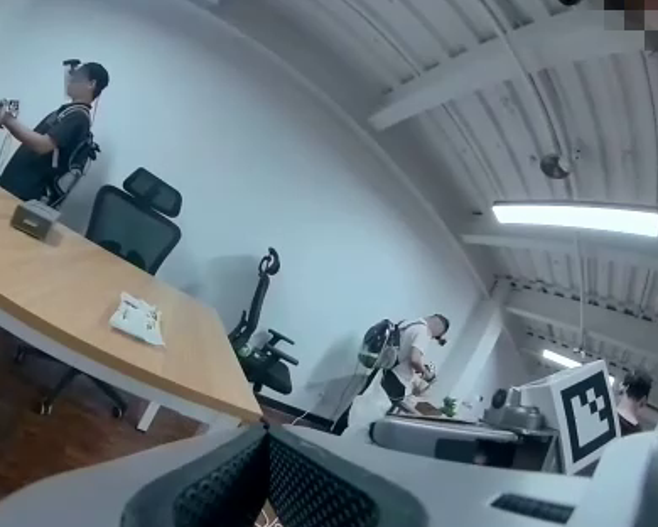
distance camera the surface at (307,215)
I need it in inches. Maybe 84in.
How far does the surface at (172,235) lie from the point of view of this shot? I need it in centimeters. Maybe 130cm.
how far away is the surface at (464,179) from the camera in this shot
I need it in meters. I'd estimate 2.66m.
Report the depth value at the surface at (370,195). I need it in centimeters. 242cm, roughly.
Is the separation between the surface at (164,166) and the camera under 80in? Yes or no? Yes
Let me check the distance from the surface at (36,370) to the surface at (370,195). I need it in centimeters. I get 275cm.
